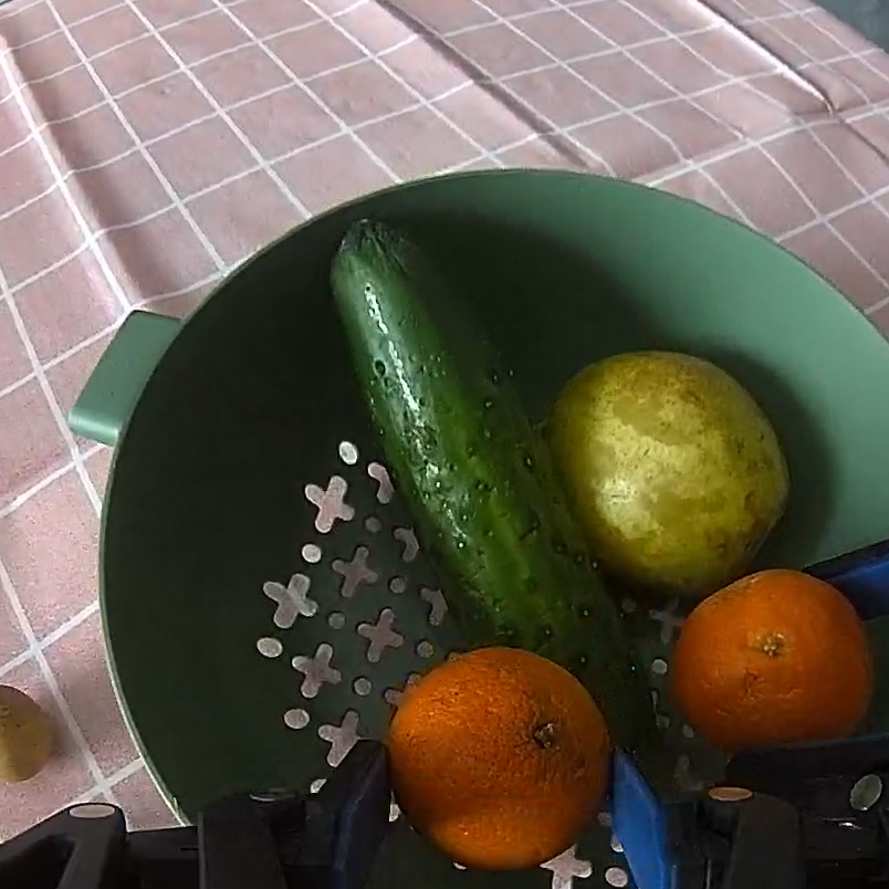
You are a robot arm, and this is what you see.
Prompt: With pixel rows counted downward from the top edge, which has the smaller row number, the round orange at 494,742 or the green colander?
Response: The green colander

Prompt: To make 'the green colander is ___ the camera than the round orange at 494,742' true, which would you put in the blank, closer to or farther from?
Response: Farther from

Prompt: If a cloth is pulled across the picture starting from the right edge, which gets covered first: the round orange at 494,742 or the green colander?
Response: The round orange

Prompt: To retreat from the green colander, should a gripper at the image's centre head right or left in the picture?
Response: Right

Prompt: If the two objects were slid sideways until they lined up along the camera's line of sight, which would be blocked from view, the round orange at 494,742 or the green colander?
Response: The green colander

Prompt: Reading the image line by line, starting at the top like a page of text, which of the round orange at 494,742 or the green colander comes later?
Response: The round orange

